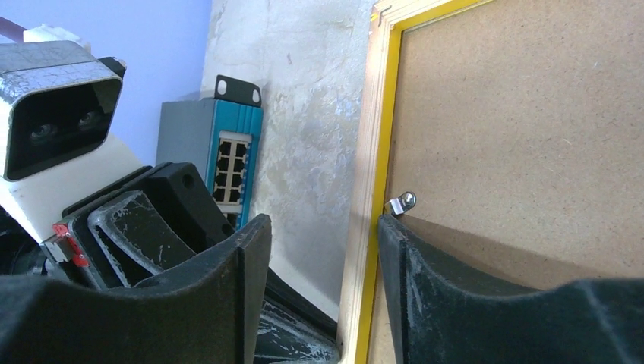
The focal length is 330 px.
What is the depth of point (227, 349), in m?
0.087
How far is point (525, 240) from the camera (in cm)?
10.7
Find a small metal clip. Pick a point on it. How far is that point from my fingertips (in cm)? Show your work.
Where the fingertips would meet: at (324, 221), depth ≈ 15.0 cm
Small metal clip: at (399, 205), depth ≈ 14.6 cm
Forward = object depth − fingertip depth = 14.6 − 15.0 = -0.4 cm
Right of the fingertips ≈ 3.3 cm
Down from the fingertips ≈ -0.7 cm
Total distance = √(forward² + right² + down²) = √((-0.4)² + 3.3² + (-0.7)²) = 3.4 cm
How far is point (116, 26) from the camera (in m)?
0.463
